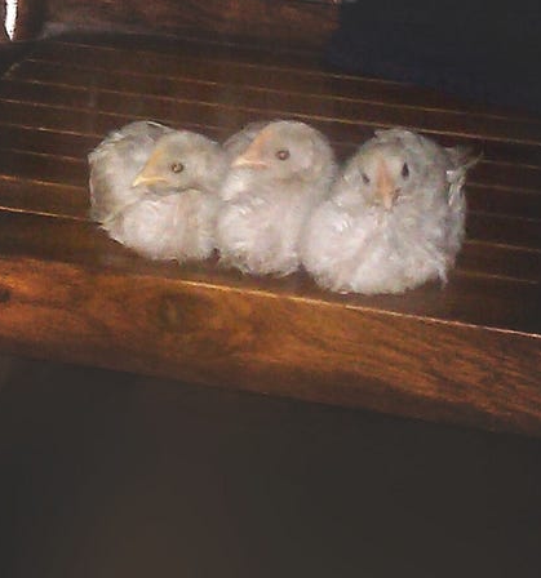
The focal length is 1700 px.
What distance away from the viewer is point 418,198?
106 centimetres

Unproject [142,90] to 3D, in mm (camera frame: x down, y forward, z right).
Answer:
(-160, 1366, -103)

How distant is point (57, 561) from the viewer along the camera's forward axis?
1.53 meters

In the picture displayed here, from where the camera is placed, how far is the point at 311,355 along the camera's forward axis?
3.25ft

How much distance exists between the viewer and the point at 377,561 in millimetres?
1590

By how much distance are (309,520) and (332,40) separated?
469 mm

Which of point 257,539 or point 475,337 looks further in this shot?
point 257,539

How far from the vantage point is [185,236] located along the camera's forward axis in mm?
1042

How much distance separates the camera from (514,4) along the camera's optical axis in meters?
1.45

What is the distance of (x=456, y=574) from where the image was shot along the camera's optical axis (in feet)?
5.20

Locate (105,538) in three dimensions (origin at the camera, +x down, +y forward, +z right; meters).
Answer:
(0.23, 1.57, -0.15)

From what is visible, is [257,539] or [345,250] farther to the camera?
[257,539]

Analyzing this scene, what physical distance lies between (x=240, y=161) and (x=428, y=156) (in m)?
0.12

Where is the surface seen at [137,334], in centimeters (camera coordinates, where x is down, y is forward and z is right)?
(3, 100, -8)

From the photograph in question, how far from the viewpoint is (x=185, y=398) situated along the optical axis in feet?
6.21

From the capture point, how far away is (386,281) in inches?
40.1

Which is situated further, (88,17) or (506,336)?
(88,17)

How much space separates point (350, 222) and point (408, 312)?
0.07 m

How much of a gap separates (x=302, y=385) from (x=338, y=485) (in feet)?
2.45

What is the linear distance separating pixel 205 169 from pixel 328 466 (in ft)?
2.40

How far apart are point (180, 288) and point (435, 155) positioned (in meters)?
0.23
